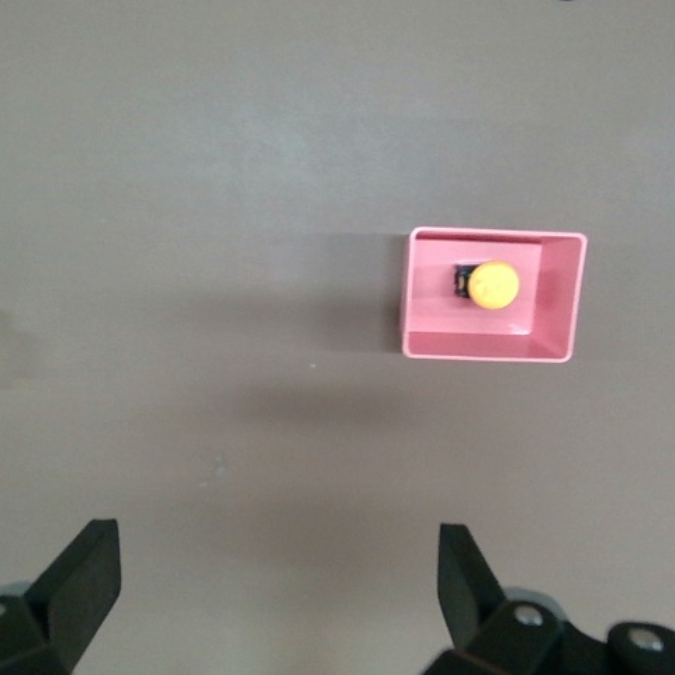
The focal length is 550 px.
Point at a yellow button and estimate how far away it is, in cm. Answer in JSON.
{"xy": [492, 287], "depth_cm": 43.1}
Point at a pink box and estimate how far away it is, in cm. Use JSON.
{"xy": [443, 326], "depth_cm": 52.4}
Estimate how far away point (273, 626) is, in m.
0.597
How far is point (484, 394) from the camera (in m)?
0.542
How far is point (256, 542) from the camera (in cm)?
57.4
